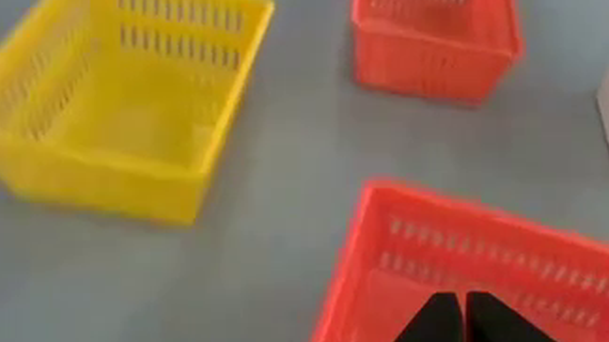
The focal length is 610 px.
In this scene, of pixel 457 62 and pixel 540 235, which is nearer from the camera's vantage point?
pixel 540 235

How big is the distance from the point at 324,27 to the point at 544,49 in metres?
0.18

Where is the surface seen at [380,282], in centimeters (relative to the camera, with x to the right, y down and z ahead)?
(4.1, 6.0, 31.8)

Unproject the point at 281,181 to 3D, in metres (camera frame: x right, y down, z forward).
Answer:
(-0.013, 0.007, 0.369)

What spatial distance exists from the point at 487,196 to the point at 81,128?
24.7 centimetres

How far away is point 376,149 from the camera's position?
393mm

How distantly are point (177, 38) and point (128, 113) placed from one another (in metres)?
0.06

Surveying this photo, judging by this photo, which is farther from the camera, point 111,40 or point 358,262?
point 111,40

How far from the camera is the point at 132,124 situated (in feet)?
1.27

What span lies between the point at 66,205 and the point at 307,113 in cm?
15.5

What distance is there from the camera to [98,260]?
323 millimetres

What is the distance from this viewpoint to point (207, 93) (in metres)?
0.41

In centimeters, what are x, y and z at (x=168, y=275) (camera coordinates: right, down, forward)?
(-6.8, 5.4, 31.9)

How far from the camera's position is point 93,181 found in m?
0.32

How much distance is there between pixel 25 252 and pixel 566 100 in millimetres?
374

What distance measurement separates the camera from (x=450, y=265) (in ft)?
1.00

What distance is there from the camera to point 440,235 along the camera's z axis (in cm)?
29.4

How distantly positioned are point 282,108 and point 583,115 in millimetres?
226

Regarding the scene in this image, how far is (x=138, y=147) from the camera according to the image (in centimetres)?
37.5

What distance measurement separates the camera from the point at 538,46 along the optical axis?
497mm

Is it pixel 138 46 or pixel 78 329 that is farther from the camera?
pixel 138 46
